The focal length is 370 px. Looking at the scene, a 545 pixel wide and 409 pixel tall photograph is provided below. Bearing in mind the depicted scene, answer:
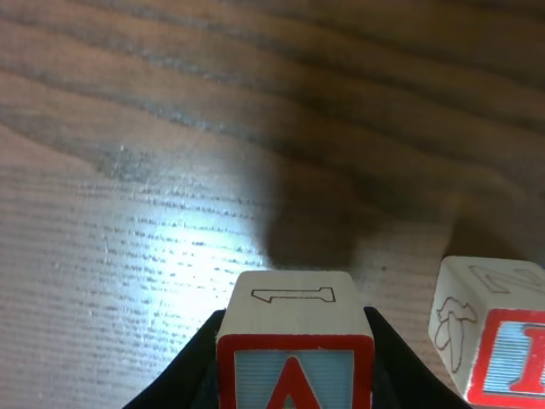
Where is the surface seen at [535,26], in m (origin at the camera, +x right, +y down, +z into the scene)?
(0.072, -0.049, 0.096)

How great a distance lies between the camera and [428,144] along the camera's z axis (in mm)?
107

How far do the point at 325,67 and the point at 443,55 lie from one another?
1.30 inches

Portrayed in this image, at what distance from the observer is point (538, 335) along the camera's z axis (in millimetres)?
88

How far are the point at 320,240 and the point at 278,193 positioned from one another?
0.067 ft

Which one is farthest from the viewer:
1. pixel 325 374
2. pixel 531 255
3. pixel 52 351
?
pixel 52 351

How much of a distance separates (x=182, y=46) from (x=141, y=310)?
0.088m

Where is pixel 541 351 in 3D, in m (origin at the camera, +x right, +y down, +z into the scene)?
(0.068, 0.037, 0.090)

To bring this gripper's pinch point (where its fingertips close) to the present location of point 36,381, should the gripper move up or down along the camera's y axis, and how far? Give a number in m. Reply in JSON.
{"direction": "down", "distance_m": 0.033}

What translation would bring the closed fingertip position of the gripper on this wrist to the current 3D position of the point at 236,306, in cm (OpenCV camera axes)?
(-1.2, -1.2, -1.4)

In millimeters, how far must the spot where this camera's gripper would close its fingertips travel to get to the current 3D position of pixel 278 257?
31

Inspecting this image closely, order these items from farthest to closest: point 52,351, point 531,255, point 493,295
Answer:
point 52,351 > point 531,255 > point 493,295

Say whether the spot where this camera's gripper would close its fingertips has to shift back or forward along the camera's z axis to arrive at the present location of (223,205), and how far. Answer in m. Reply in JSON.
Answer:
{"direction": "forward", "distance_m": 0.023}

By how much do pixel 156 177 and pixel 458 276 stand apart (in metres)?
0.096

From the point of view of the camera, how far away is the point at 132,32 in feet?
0.345

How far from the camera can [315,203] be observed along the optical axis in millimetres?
115

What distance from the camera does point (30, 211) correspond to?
4.86 inches

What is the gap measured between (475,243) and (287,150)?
67mm

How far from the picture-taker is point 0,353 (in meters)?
0.141

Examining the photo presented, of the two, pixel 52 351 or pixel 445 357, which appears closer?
pixel 445 357

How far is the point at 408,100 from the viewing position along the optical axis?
4.10 inches

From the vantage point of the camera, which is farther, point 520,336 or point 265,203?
point 265,203

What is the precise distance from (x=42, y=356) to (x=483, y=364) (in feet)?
0.486

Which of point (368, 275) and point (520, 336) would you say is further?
point (368, 275)

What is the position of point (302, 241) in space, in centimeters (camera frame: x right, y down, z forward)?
(1.0, 1.2, 11.9)

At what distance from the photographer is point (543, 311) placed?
8.7 cm

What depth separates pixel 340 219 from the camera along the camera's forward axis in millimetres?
116
